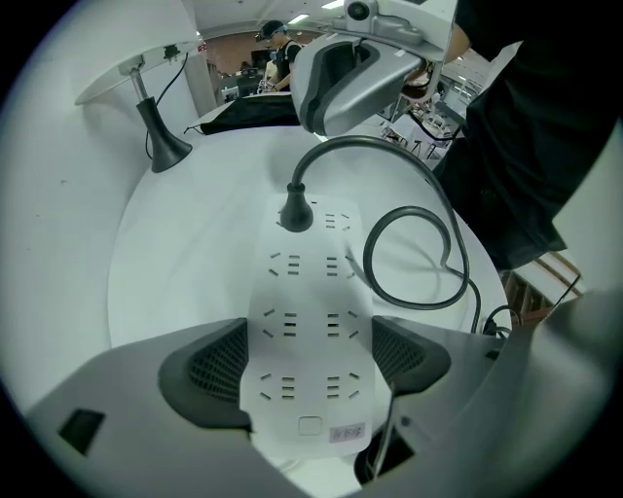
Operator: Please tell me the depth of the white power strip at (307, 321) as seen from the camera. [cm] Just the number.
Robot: 9.5
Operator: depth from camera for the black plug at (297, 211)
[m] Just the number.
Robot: 0.122
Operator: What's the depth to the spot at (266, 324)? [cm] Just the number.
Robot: 10.3
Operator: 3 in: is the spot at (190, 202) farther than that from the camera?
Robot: yep
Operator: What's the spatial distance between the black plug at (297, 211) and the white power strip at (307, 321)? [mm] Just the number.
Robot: 86
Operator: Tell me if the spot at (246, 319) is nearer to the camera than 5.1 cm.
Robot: nope
